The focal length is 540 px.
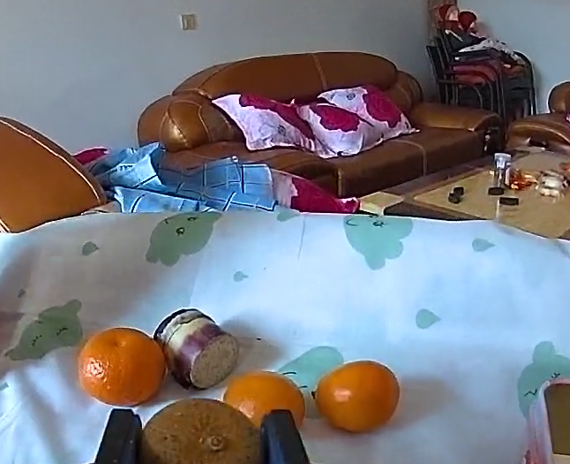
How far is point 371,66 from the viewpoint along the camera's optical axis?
3443mm

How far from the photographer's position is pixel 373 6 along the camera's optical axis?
12.349 ft

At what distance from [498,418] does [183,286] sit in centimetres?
20.8

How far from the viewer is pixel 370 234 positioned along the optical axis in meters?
0.338

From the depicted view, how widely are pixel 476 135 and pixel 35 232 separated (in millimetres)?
3119

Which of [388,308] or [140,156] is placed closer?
[388,308]

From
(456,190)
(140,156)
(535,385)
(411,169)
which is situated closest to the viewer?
(535,385)

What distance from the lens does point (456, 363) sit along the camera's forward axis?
28.8 centimetres

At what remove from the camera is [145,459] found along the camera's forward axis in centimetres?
10.0

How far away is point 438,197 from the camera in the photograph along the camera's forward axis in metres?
1.692

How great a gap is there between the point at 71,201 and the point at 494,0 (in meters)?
4.008

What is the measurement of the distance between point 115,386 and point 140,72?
261.2 centimetres

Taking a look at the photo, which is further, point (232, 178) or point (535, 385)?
point (232, 178)

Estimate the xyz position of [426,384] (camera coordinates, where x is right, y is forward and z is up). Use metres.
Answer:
(0.079, 0.280, -0.080)

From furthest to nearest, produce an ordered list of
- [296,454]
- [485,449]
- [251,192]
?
[251,192] → [485,449] → [296,454]

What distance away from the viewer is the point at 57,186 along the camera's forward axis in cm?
117.8

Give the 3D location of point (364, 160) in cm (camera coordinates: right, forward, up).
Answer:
(37.4, 249.1, 33.2)

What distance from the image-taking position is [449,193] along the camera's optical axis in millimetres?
1724

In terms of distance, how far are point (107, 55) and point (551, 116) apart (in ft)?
8.939

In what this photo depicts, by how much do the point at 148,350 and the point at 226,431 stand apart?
0.607ft

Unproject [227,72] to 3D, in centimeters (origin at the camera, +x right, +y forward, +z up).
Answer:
(-28.4, 276.3, 84.3)

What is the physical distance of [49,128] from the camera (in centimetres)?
235.4

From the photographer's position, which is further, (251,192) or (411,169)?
(411,169)
